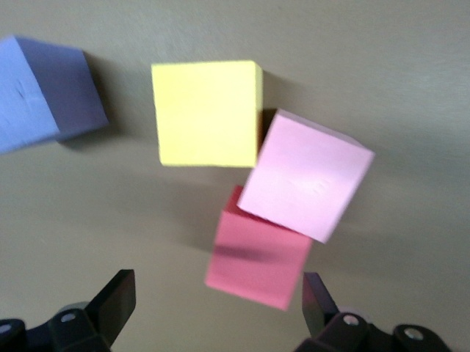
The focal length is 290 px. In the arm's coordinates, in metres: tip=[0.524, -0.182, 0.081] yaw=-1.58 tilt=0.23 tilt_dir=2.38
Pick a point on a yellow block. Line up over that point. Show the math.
Yellow block: pixel (208, 114)
Where the gripper would land: (228, 259)
Error right in the picture: about -0.009 m
Error up in the picture: about 0.097 m
Picture right, in the arm's axes = (cos(yaw), sin(yaw)) = (cos(-1.58), sin(-1.58)) = (-0.009, -1.000)
Picture up, in the arm's axes = (-sin(yaw), cos(yaw)) = (1.000, -0.009)
Move = error right * picture right + error up * picture up = -0.009 * (-0.009, -1.000) + 0.097 * (1.000, -0.009) = (0.097, 0.008) m
Goal = tip + move = (0.524, -0.182) + (0.097, 0.008) = (0.621, -0.174) m
Length of the move = sqrt(0.097^2 + 0.008^2) = 0.097 m
Lined up before the move (within 0.02 m)? 0.097 >= 0.02, so no
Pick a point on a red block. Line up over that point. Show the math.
Red block: pixel (257, 257)
Where the gripper would land: (228, 259)
Error right in the picture: about 0.019 m
Error up in the picture: about 0.002 m
Picture right, in the arm's axes = (cos(yaw), sin(yaw)) = (cos(-1.58), sin(-1.58)) = (-0.009, -1.000)
Picture up, in the arm's axes = (-sin(yaw), cos(yaw)) = (1.000, -0.009)
Move = error right * picture right + error up * picture up = 0.019 * (-0.009, -1.000) + 0.002 * (1.000, -0.009) = (0.002, -0.019) m
Goal = tip + move = (0.524, -0.182) + (0.002, -0.019) = (0.526, -0.201) m
Length of the move = sqrt(0.002^2 + (-0.019)^2) = 0.019 m
Lined up before the move (within 0.02 m)? 0.019 < 0.02, so yes
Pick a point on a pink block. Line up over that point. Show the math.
Pink block: pixel (306, 176)
Where the gripper would land: (228, 259)
Error right in the picture: about 0.048 m
Error up in the picture: about 0.059 m
Picture right, in the arm's axes = (cos(yaw), sin(yaw)) = (cos(-1.58), sin(-1.58)) = (-0.009, -1.000)
Picture up, in the arm's axes = (-sin(yaw), cos(yaw)) = (1.000, -0.009)
Move = error right * picture right + error up * picture up = 0.048 * (-0.009, -1.000) + 0.059 * (1.000, -0.009) = (0.059, -0.049) m
Goal = tip + move = (0.524, -0.182) + (0.059, -0.049) = (0.583, -0.231) m
Length of the move = sqrt(0.059^2 + (-0.049)^2) = 0.077 m
Lined up before the move (within 0.02 m)? 0.077 >= 0.02, so no
